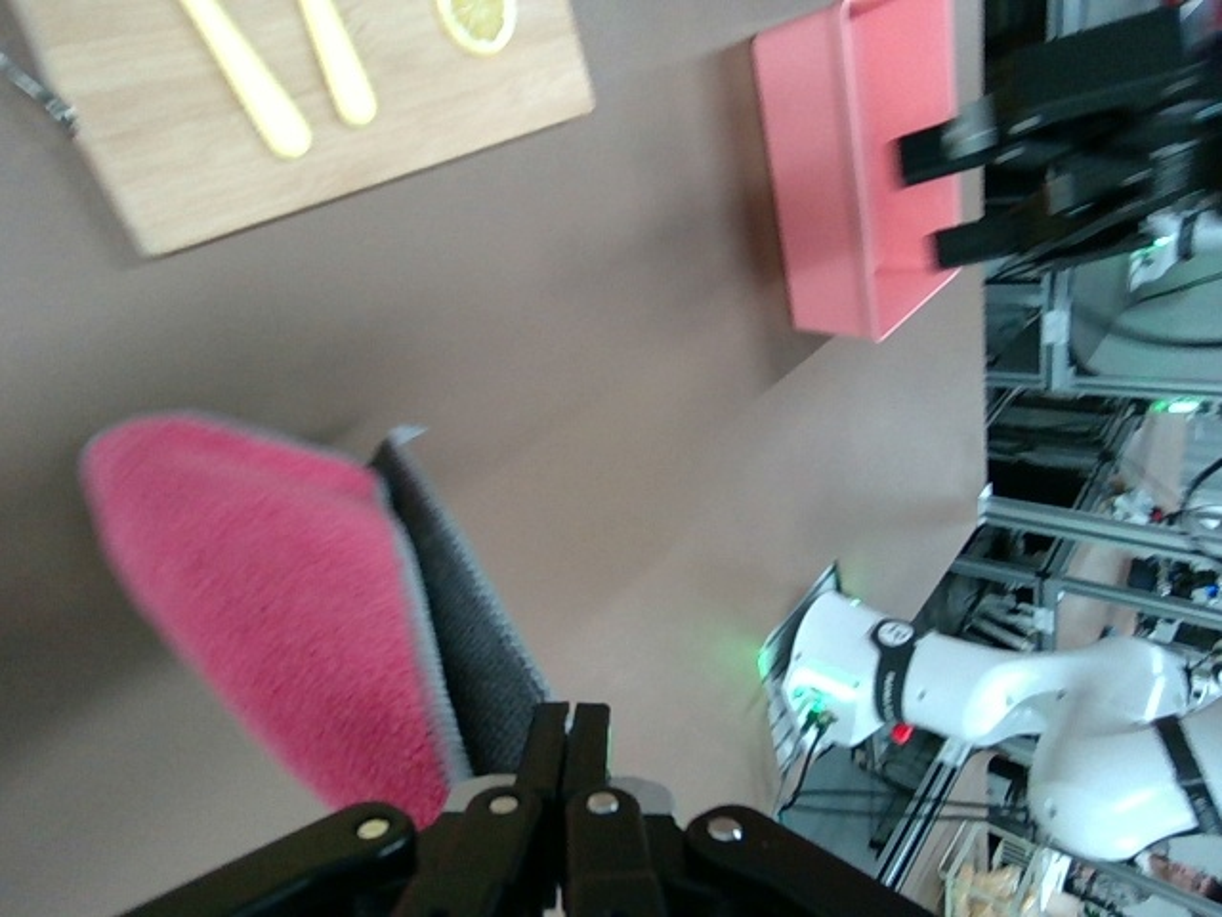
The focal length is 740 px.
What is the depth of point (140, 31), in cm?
35.6
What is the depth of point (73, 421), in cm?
36.3
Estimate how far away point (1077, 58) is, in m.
0.37
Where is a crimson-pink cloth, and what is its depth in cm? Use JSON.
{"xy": [256, 545], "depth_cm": 25.0}
